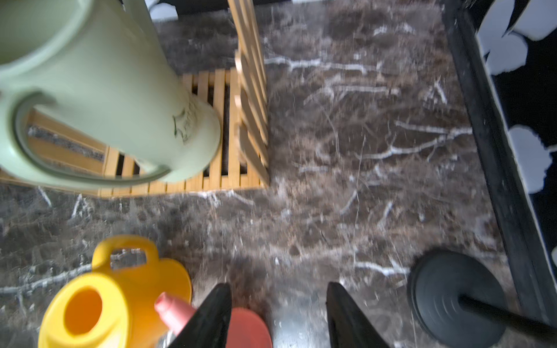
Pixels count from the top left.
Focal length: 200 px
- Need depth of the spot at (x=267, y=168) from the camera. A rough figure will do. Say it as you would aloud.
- three hundred thirty-one millimetres
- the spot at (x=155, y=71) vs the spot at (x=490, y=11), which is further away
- the spot at (x=490, y=11)
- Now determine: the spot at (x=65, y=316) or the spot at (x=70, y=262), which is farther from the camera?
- the spot at (x=70, y=262)
